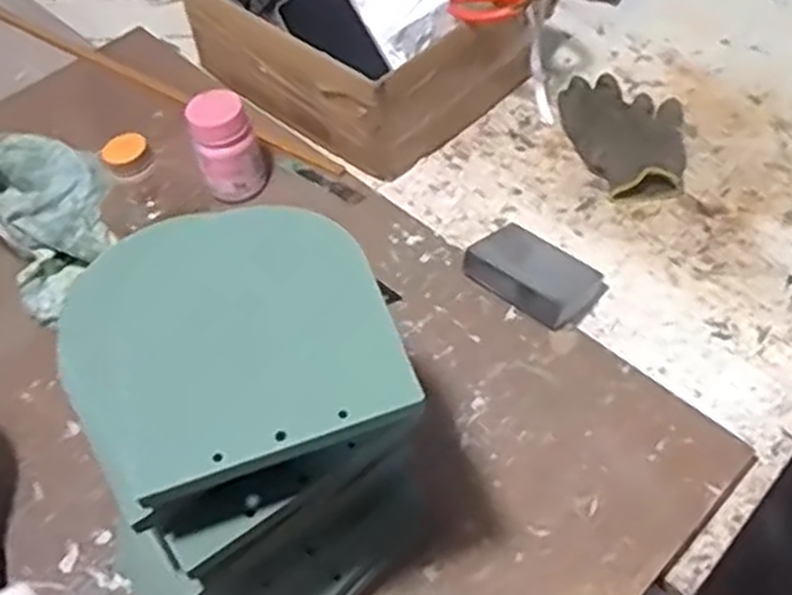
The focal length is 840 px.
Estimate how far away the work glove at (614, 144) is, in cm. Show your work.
Endpoints: (560, 124), (684, 124)
Real span ≈ 12.4 cm
Span in the image = 684 − 560 = 124 px
Distance = focal length × real span ÷ span in the image = 840 × 12.4 ÷ 124 = 84.0 cm
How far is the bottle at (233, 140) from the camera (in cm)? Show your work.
Endpoints: (203, 93), (250, 201)
Real span ≈ 11.0 cm
Span in the image = √((250 − 203)² + (201 − 93)²) = 118 px
Distance = focal length × real span ÷ span in the image = 840 × 11.0 ÷ 118 = 78.3 cm
